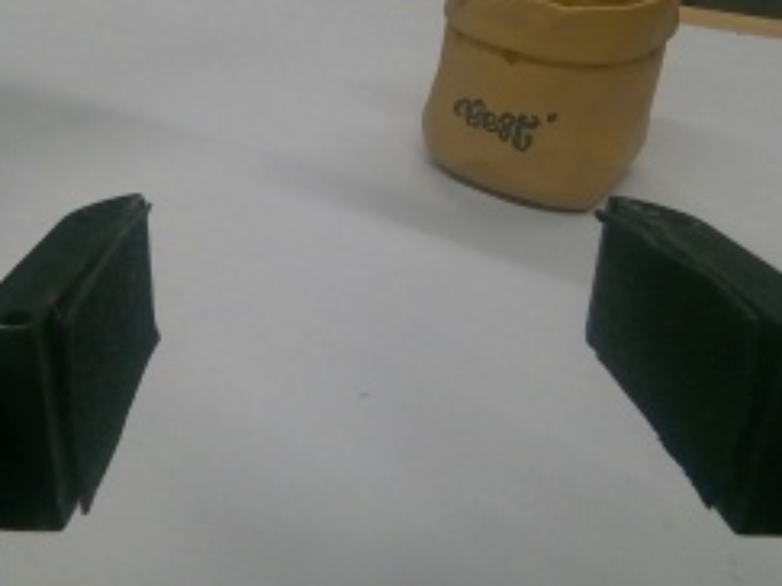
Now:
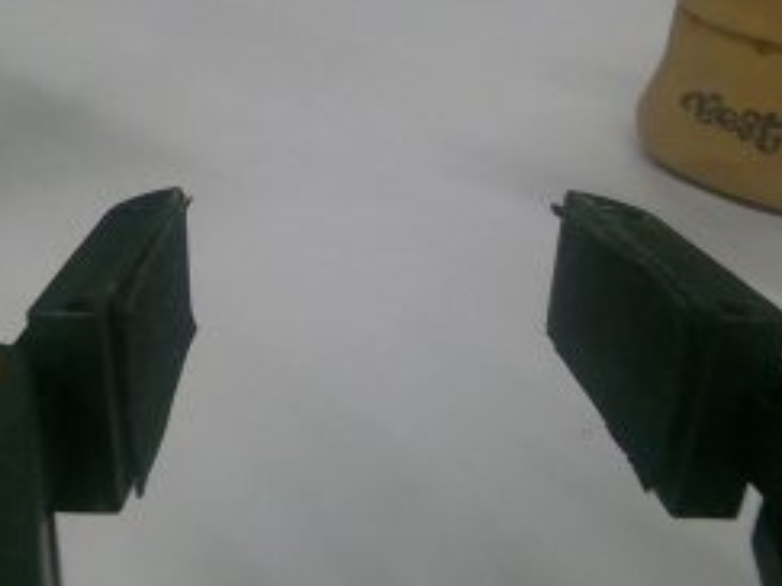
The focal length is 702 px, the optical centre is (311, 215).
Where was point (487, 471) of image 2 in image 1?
[272, 435]
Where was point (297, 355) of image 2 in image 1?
hidden
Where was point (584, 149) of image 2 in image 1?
[380, 157]
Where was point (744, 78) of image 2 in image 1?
[499, 84]
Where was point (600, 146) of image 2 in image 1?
[395, 154]
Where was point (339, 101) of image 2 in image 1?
[158, 116]
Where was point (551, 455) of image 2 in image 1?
[332, 416]
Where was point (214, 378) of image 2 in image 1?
hidden
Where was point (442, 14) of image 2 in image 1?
[263, 42]
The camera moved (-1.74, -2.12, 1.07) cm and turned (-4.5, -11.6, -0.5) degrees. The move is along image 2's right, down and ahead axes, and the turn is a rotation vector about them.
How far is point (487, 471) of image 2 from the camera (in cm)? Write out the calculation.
Same point in image 1: (272, 435)
Lens distortion: small
With the camera's turn undone = (272, 435) rotated by (4.5, 11.6, 0.5) degrees = (413, 378)
Parallax in y = 378 - 471 = -93 px
Pixels from centre = 378 - 215 = 163 px
Depth = (focal length × move down - pixels from centre × move ahead) / parallax = (702 × (-2.12) - 163 × 1.07) / (-93) = (-1488.24 - 174.41) / (-93) = -1662.65 / (-93) = 17.9 cm
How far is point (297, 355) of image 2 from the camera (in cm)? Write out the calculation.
Same point in image 1: hidden, so can't triangulate
Depth ≈ 21.6 cm
